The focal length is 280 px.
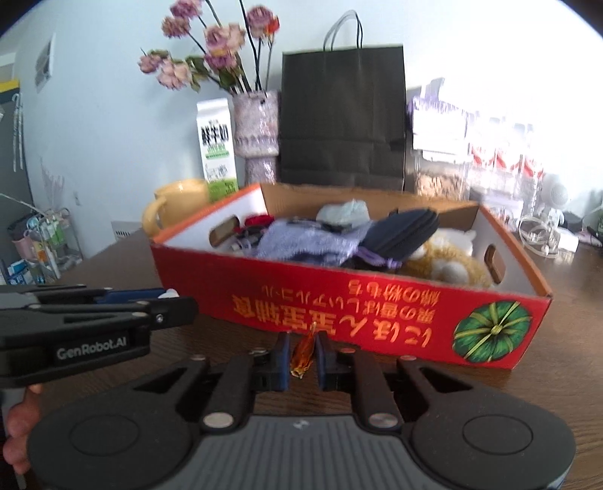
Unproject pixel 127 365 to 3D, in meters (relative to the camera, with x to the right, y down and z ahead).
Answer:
(-0.147, 0.078, 0.193)

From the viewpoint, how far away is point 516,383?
158 millimetres

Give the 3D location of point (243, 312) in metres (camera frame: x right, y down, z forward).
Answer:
(-0.049, 0.033, 0.227)

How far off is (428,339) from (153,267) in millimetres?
339

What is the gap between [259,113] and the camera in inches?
20.57

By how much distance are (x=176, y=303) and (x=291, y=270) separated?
0.08 meters

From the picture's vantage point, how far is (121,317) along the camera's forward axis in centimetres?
10.0

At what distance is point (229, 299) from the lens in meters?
0.23

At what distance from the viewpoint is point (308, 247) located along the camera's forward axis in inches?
7.93

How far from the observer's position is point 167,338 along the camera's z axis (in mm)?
225

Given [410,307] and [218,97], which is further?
[218,97]

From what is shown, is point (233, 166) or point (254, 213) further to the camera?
point (233, 166)

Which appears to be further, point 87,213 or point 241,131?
point 87,213

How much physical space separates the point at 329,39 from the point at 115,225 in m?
1.18

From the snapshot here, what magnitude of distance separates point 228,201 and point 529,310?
0.34 meters

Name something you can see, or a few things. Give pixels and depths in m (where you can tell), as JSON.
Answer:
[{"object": "red cardboard box", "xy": [339, 316], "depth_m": 0.195}, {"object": "dark pouch", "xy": [399, 234], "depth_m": 0.193}, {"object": "small orange wrapped candy", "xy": [303, 354]}, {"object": "plush toy", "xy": [441, 264], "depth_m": 0.223}]

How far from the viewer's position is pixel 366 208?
375 millimetres

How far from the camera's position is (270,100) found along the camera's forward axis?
512 mm
